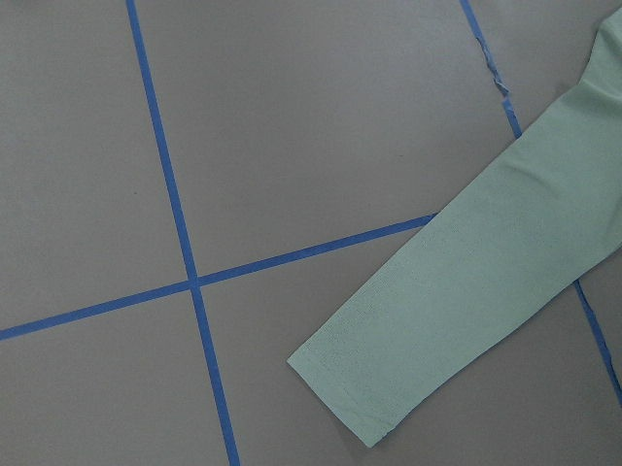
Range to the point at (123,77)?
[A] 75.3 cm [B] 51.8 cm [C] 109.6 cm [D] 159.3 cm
[B] 51.8 cm
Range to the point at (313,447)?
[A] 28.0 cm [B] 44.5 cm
[B] 44.5 cm
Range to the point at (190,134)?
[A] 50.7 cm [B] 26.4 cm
[A] 50.7 cm
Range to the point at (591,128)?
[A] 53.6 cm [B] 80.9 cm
[A] 53.6 cm
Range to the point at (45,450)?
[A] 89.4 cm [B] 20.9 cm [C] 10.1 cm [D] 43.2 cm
[D] 43.2 cm
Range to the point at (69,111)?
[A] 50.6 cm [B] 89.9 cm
[A] 50.6 cm
